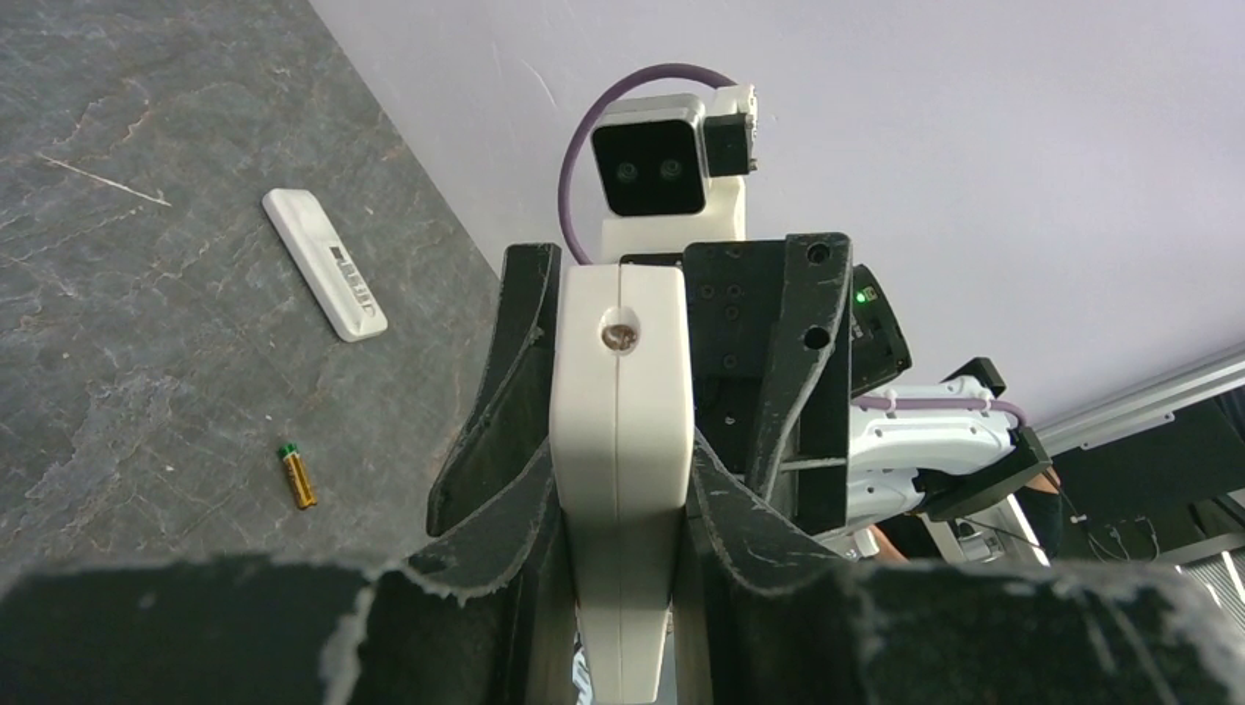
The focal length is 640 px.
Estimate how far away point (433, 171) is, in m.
0.764
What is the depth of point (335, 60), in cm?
67.8
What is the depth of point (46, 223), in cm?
34.5
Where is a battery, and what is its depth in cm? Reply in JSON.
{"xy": [295, 470], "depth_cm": 40.3}
